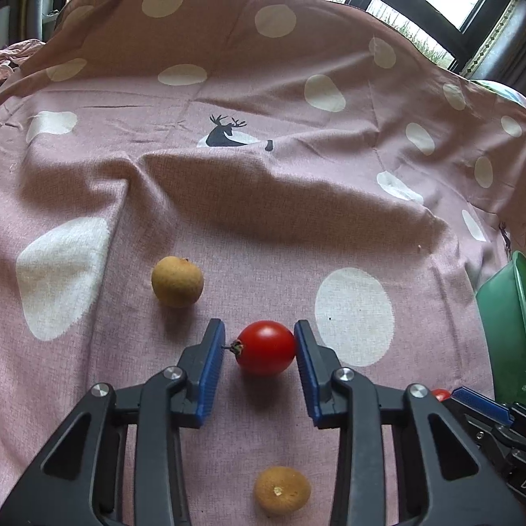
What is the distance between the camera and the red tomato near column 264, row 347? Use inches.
4.1 in
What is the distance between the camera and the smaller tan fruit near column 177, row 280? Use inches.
4.5 in
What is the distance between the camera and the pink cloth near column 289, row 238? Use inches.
6.5 in
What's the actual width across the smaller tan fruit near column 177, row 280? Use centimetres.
2.6 cm
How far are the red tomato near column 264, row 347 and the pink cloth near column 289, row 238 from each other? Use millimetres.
83 mm
